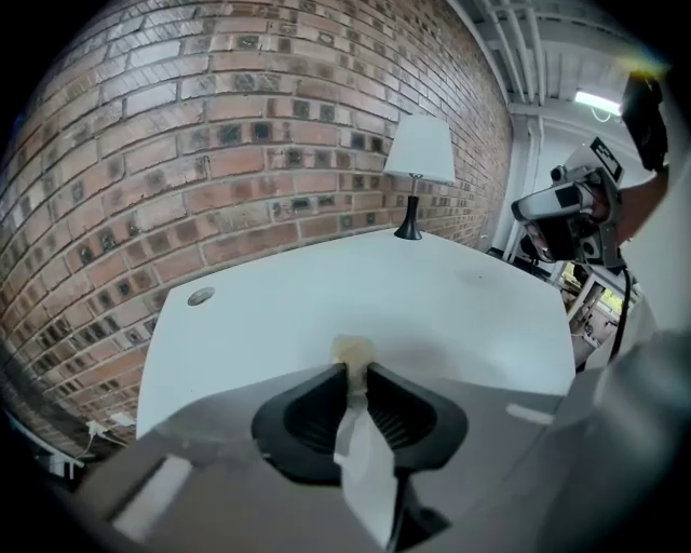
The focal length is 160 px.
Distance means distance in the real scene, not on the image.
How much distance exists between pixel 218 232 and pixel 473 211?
170.1 centimetres

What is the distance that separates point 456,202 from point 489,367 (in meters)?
1.109

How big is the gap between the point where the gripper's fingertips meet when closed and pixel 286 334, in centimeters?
12.6

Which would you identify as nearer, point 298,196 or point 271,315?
point 271,315

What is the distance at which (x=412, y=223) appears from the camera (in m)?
0.510

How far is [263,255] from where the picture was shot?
15.34 inches

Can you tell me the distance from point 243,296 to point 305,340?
0.156 m

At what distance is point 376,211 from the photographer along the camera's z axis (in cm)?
54.9

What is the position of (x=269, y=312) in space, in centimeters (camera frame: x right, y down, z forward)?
(-12.1, 4.6, 22.9)

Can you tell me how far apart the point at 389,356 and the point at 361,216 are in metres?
0.462

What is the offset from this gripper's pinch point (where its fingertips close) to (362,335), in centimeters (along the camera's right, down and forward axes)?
(0.7, 1.4, 9.0)

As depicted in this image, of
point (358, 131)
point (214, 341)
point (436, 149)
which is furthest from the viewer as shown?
point (358, 131)

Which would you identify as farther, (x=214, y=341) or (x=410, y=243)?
(x=410, y=243)

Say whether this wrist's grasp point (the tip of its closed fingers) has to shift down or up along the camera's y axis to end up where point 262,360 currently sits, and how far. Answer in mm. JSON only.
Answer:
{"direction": "down", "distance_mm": 36}

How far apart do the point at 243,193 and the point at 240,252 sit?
0.446ft

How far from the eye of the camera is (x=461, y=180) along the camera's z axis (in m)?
0.840

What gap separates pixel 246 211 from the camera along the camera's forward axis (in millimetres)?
318

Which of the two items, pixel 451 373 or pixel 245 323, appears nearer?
pixel 451 373

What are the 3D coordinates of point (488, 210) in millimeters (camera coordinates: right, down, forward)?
(1645, -859, 1511)

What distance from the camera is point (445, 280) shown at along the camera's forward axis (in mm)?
306

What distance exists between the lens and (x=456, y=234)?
3.598 feet

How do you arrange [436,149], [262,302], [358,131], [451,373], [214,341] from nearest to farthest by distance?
[451,373] → [214,341] → [262,302] → [436,149] → [358,131]

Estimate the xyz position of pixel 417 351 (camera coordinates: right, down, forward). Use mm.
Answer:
(79, 82, 177)

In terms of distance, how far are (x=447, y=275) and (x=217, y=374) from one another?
0.419 m

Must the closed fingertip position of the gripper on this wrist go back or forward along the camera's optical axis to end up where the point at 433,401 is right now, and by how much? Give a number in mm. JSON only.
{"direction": "back", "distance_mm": 54}

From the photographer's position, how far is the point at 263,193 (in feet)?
1.062

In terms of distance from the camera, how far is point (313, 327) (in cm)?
20.8
